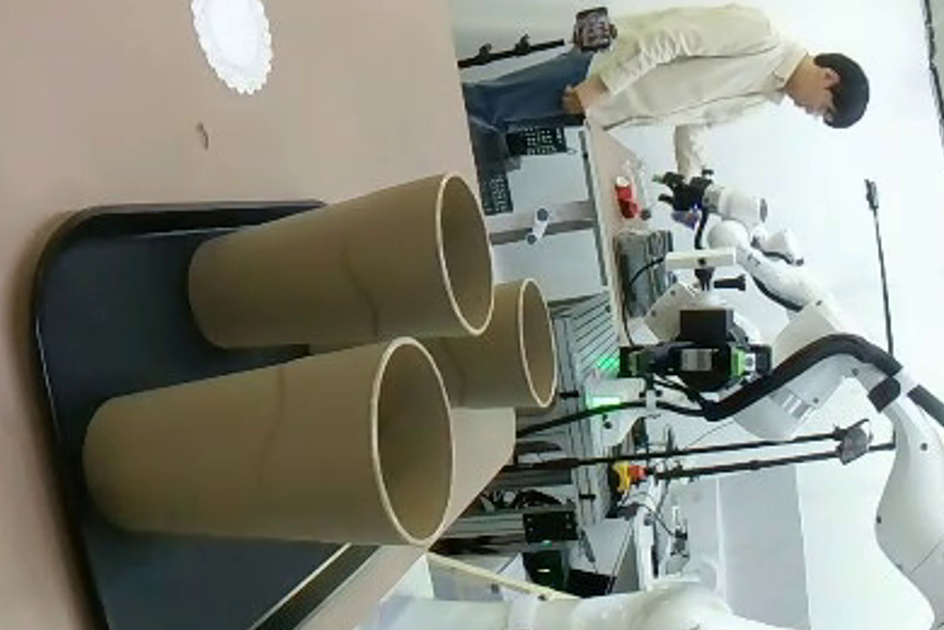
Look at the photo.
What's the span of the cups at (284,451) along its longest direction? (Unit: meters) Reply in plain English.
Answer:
Tip to tip, the cups at (284,451) measures about 0.169 meters.
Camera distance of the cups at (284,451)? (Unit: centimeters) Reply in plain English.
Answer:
From the lens, the cups at (284,451) is about 33.4 centimeters away.
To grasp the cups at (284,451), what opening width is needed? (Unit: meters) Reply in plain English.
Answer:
Measured across, the cups at (284,451) comes to 0.071 meters.
